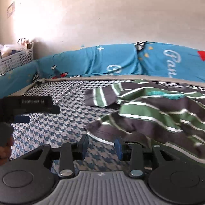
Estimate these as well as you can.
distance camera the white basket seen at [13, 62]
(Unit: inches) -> Close to 25.5 inches.
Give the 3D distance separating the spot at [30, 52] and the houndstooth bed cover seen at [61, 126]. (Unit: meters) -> Just about 0.805 meters.
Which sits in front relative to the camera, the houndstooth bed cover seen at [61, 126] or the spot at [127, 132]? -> Looks like the spot at [127, 132].
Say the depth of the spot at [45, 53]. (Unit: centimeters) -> I'd estimate 81.8 centimeters.
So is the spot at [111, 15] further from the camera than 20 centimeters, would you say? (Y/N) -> Y
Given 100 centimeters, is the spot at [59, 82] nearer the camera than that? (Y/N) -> Y
